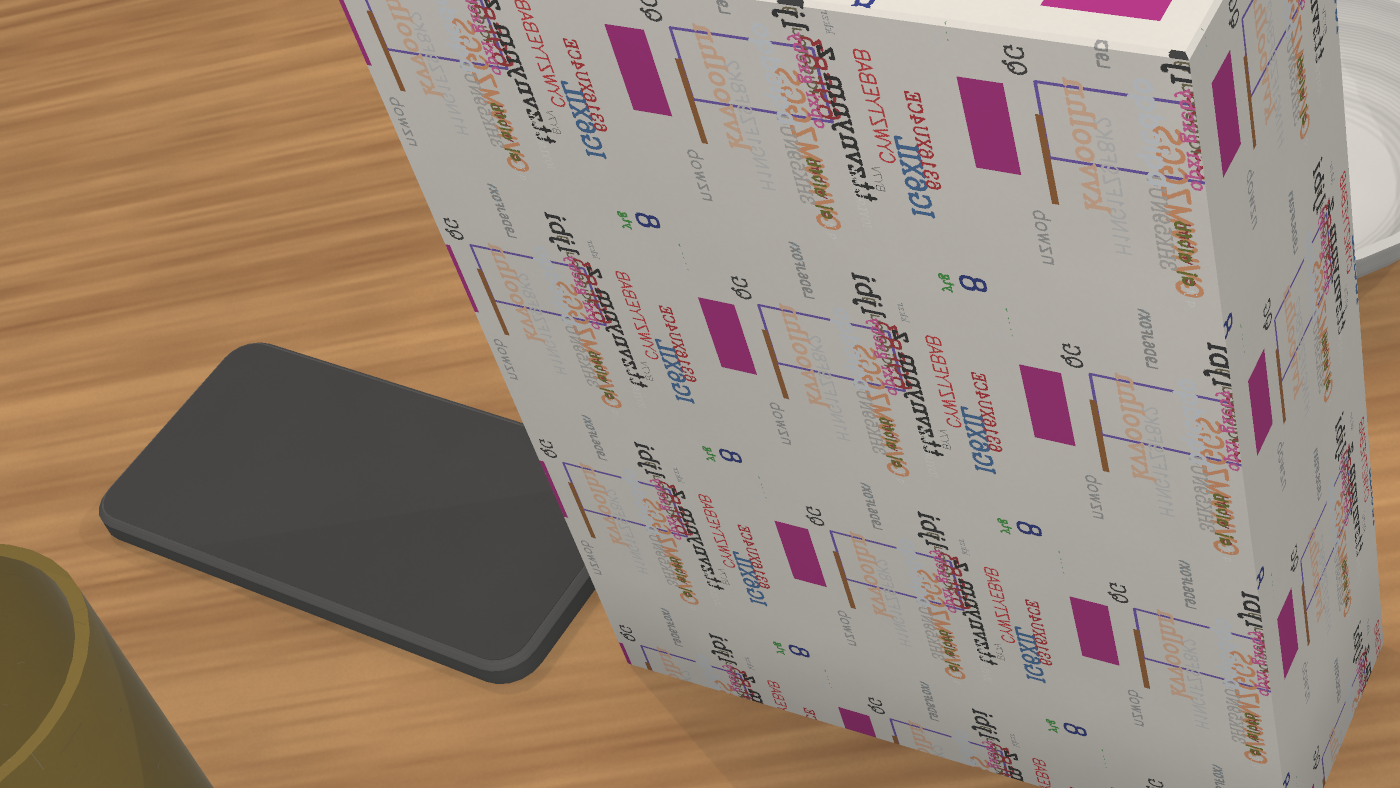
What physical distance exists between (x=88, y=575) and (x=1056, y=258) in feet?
1.07

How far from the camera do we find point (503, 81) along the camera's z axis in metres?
0.42

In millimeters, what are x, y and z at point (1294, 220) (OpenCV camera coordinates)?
(97, -28, 399)

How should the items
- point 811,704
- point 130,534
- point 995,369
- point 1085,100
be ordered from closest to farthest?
1. point 1085,100
2. point 995,369
3. point 811,704
4. point 130,534

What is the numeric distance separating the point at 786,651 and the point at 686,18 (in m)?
0.18

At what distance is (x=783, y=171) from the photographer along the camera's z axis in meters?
0.40

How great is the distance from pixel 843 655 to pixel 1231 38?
19.5 centimetres

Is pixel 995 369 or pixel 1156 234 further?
pixel 995 369

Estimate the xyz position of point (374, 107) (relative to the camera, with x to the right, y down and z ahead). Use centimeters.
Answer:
(-9.8, -8.6, 73.3)

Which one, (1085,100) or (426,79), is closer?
(1085,100)

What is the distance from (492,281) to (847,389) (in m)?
0.08

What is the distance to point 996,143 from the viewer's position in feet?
1.22

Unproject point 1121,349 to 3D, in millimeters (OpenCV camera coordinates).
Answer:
(68, -7, 394)

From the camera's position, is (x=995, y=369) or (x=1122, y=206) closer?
(x=1122, y=206)

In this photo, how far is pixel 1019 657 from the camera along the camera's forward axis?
1.569 ft

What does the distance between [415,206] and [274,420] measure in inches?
3.54

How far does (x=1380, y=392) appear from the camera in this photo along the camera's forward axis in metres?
0.56

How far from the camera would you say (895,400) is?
43.5 cm

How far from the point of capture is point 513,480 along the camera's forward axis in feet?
1.97

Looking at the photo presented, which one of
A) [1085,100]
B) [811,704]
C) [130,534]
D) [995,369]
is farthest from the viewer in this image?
[130,534]

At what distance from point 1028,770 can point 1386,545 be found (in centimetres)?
9.6

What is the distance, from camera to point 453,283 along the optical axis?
669 millimetres

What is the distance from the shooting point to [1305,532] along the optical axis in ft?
1.46
